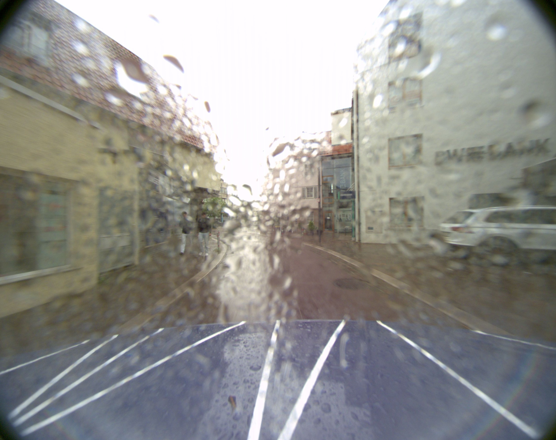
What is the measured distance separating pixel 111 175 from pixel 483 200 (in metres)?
15.4

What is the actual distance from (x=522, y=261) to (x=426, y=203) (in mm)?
5436

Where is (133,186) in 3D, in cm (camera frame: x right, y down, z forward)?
(-414, -101, 553)

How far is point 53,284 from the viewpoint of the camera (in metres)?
3.60

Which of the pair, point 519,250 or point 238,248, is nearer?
point 519,250

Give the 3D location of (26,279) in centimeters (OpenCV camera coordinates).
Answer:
(-507, 114, 392)

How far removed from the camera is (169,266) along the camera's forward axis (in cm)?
705

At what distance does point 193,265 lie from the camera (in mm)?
7288

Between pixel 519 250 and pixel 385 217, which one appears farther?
pixel 385 217

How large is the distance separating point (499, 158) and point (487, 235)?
6553 millimetres

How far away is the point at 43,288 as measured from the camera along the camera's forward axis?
3466 mm

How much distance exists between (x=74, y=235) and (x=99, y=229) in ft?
1.83

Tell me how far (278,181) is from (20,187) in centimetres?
1904

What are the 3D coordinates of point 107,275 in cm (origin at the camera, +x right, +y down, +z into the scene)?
(-417, 129, 473)

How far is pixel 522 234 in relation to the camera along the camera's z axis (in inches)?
201

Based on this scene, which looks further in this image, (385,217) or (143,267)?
(385,217)

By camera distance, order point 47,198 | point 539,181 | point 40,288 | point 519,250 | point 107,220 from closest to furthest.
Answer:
point 40,288
point 47,198
point 107,220
point 519,250
point 539,181

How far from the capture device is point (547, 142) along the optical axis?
8.50 m

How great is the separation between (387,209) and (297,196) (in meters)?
11.8

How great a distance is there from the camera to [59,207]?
3984 mm

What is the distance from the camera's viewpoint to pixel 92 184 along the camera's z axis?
4384mm

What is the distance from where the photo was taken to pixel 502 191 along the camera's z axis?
9009 mm

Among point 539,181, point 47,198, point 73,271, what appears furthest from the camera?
point 539,181
